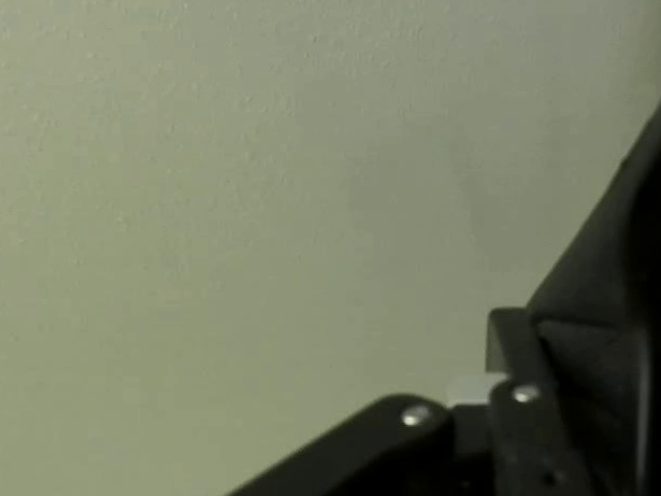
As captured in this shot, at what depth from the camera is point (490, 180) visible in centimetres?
96.8

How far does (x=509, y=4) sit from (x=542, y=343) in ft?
2.522

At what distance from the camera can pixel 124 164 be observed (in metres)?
0.735

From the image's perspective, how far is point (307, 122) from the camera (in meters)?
0.804

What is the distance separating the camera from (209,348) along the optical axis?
88.7 cm

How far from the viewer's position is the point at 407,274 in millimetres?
980

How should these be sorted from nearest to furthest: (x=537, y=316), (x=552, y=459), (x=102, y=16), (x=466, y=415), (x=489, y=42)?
(x=552, y=459) → (x=466, y=415) → (x=537, y=316) → (x=102, y=16) → (x=489, y=42)

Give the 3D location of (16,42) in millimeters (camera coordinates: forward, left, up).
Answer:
(644, 241, 158)

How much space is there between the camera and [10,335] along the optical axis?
2.517ft

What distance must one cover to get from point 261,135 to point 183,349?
253 millimetres

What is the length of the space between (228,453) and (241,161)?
390 millimetres

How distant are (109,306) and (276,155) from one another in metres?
0.223

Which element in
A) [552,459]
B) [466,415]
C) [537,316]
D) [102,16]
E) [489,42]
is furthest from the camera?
[489,42]

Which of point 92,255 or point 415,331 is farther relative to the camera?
point 415,331

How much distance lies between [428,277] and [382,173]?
7.08 inches

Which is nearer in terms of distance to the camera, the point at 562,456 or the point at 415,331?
the point at 562,456

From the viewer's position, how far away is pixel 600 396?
0.131 metres

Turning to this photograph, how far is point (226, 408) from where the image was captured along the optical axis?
3.090 ft

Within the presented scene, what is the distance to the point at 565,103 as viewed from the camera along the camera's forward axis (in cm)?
96.3

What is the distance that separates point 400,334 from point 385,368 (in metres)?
0.055

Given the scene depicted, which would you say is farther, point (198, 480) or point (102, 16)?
point (198, 480)

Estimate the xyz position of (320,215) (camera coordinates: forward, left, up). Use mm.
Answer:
(871, 9, 35)

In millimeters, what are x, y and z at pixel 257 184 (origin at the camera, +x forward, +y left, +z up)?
(811, 72, 64)
